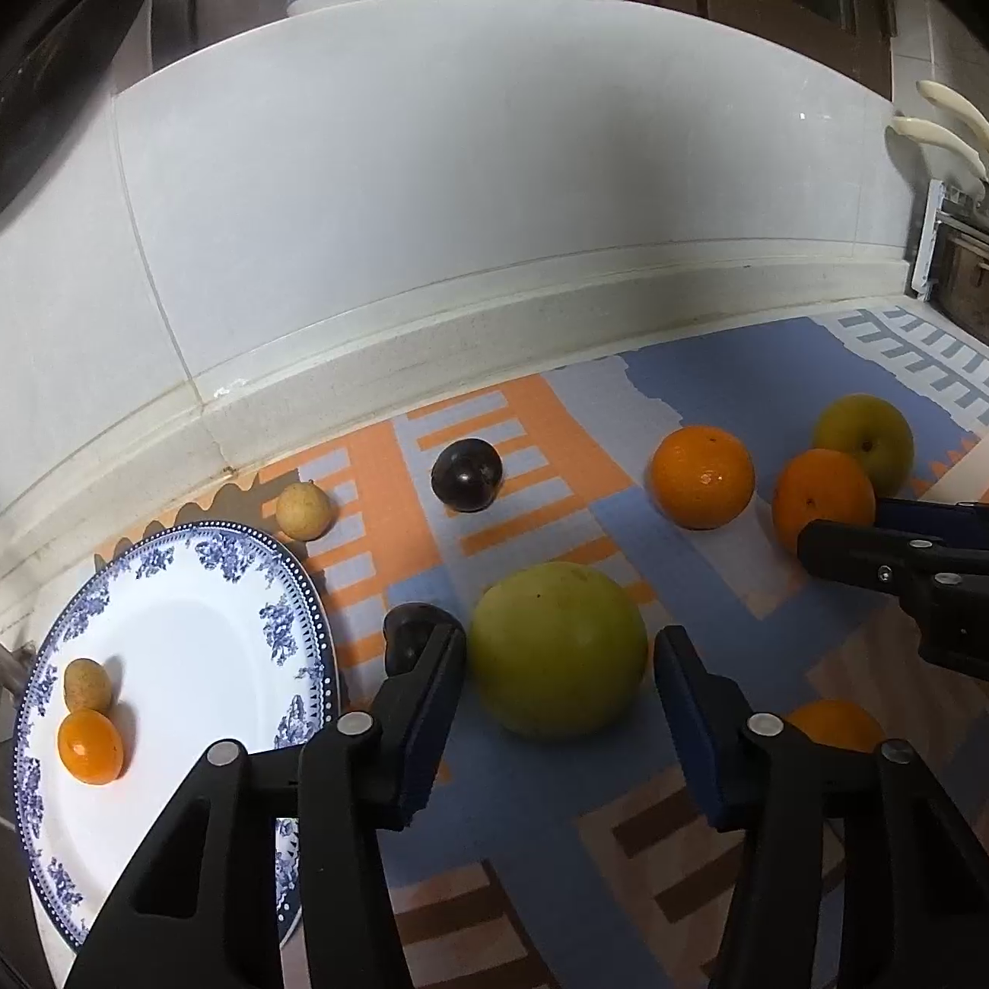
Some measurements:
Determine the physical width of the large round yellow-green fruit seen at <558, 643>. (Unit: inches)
1.8 inches.

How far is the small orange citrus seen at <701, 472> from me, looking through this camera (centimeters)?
15.8 centimeters.

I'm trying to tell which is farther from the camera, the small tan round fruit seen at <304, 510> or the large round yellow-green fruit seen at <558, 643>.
The small tan round fruit.

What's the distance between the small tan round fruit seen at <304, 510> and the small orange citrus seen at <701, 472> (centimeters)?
15.7 centimeters.

